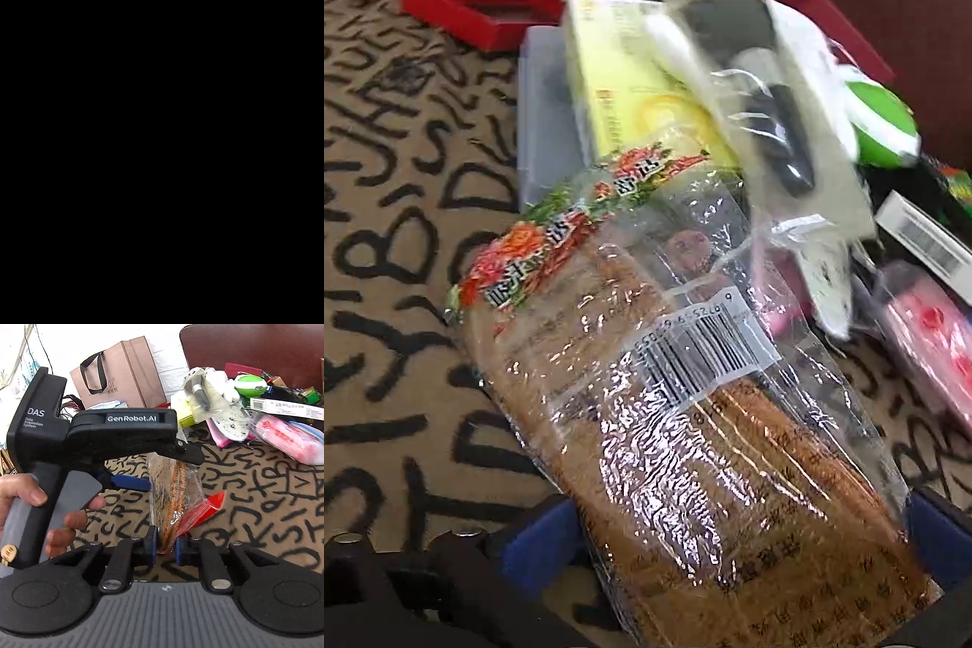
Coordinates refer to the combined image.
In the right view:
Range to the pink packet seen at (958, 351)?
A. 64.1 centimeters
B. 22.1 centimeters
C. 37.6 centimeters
B. 22.1 centimeters
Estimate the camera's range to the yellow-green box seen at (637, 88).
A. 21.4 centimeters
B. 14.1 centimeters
A. 21.4 centimeters
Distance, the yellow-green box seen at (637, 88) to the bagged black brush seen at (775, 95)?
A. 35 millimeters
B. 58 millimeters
B. 58 millimeters
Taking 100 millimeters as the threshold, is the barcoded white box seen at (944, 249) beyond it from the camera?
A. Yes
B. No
A. Yes
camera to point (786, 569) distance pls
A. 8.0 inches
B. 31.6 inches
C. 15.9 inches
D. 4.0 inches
D. 4.0 inches
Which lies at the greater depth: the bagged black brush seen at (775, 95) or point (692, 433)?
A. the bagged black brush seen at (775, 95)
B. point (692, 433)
A. the bagged black brush seen at (775, 95)
